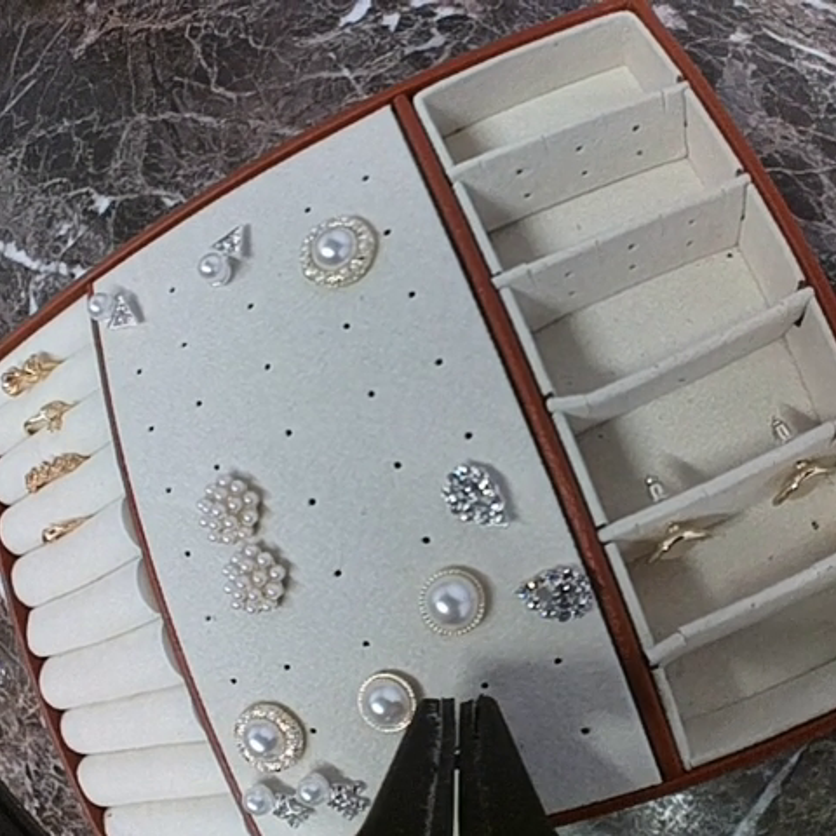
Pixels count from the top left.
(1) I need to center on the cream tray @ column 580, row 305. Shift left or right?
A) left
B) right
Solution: B)
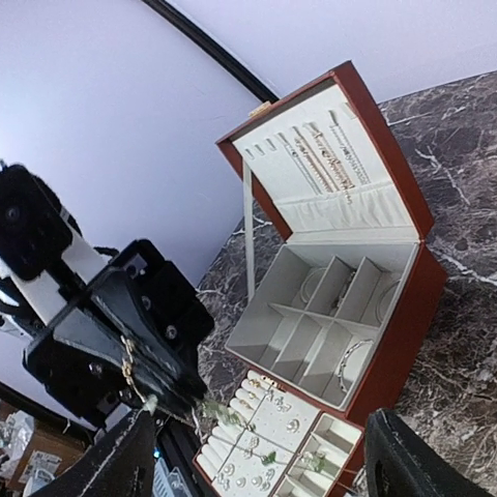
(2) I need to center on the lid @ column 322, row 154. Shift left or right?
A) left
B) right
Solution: B)
